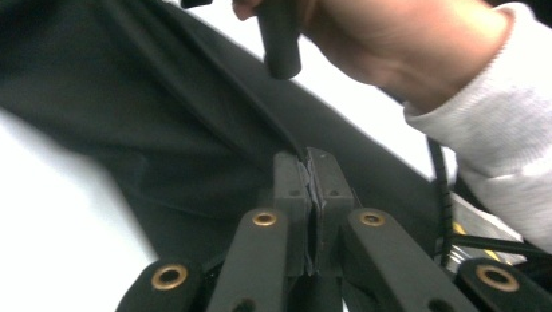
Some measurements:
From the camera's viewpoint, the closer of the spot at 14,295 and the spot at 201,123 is the spot at 14,295.
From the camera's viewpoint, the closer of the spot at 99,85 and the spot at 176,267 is the spot at 176,267.
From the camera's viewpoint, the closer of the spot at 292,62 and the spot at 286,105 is the spot at 292,62.
